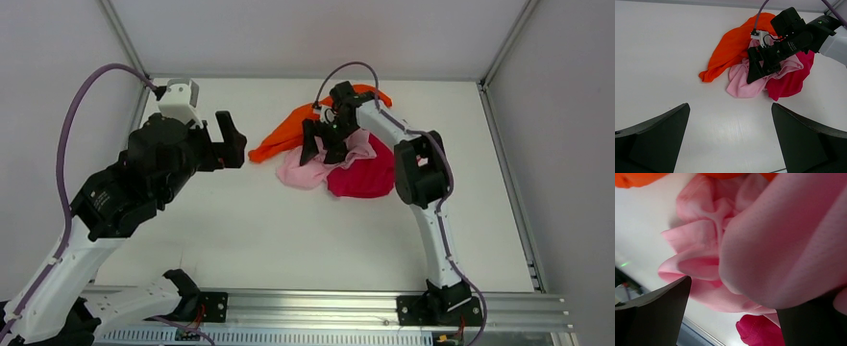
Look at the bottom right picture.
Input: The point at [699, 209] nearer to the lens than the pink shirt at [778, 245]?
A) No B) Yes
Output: A
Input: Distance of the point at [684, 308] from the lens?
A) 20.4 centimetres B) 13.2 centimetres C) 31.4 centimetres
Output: B
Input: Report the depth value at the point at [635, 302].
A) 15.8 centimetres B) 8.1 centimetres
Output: B
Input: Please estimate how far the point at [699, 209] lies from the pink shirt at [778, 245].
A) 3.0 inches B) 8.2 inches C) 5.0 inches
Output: A
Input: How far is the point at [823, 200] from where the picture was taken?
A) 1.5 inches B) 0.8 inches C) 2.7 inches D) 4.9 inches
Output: C
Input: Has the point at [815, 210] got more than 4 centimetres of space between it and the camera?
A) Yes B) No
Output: A
